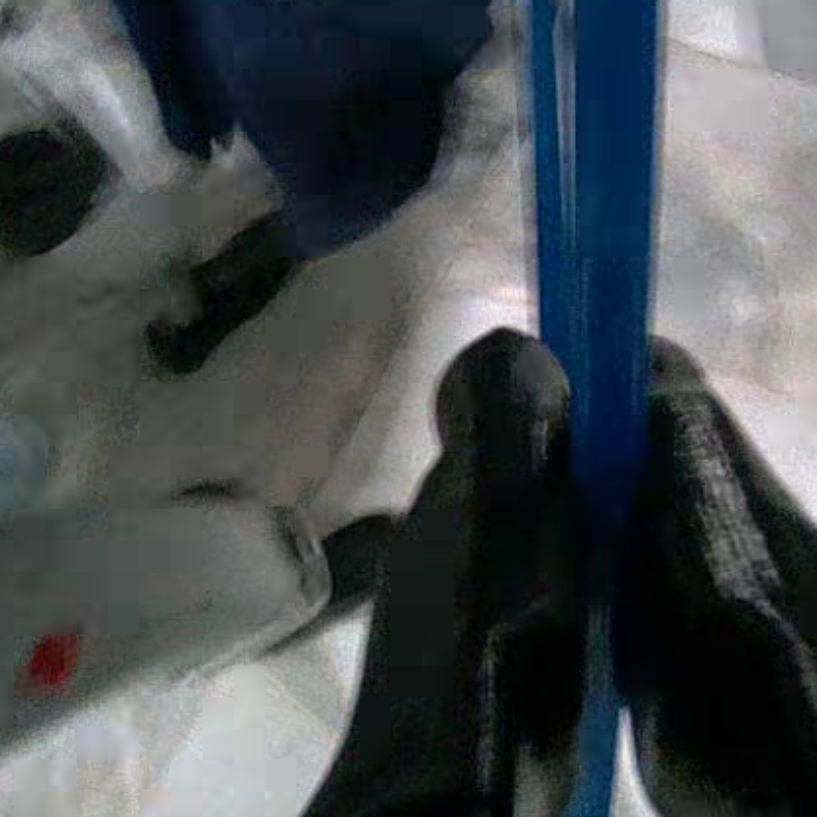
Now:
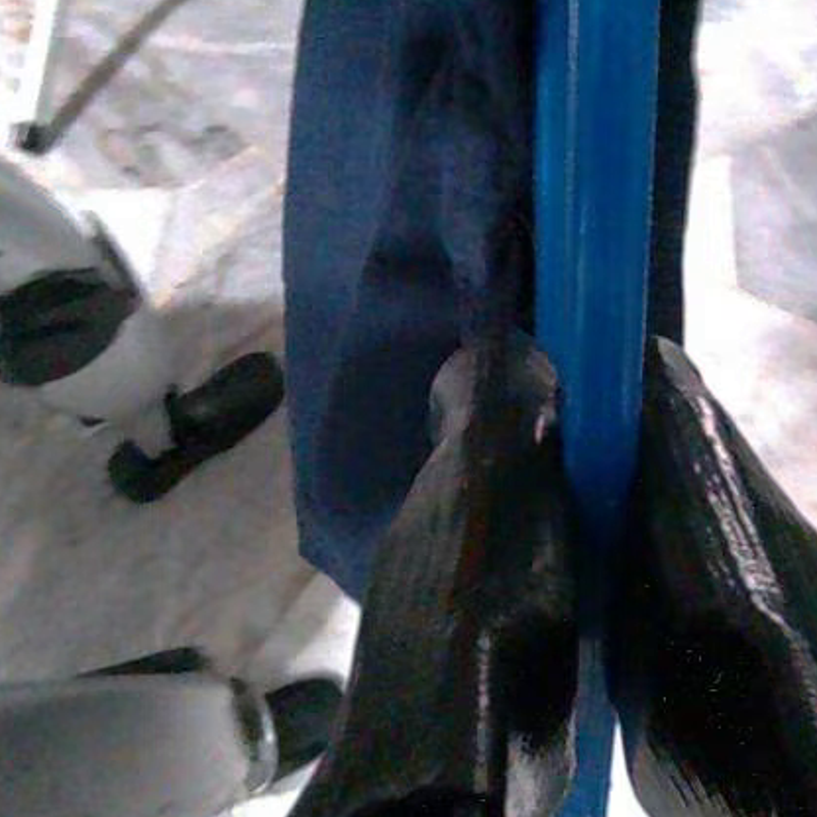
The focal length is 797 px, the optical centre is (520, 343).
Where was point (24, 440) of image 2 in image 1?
[64, 329]
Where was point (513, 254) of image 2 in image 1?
moved
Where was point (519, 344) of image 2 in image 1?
on the gripper
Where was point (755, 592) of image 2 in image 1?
on the gripper
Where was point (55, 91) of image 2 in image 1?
out of view
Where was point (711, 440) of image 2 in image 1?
on the gripper
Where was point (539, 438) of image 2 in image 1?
on the gripper
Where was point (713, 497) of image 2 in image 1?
on the gripper
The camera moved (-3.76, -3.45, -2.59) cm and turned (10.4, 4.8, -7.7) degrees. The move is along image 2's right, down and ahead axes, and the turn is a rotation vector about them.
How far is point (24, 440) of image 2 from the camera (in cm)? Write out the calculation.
Match in image 1: (64, 329)
Lens distortion: small
With the camera's turn undone = (64, 329) rotated by (-10.4, -4.8, 7.7) degrees = (-36, 408)
Parallax in x = -36 - 24 = -60 px
Pixels from centre = -36 - 520 = -556 px
Depth = (focal length * move right - pixels from centre * move ahead) / parallax = (797 * (-3.76) - (-556) * (-2.59)) / (-60) = (-2996.72 - 1440.04) / (-60) = -4436.76 / (-60) = 73.9 cm
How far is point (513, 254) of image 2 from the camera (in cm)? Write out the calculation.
Match in image 1: it moved, so can't triangulate
Depth by eye ≈ 9.9 cm
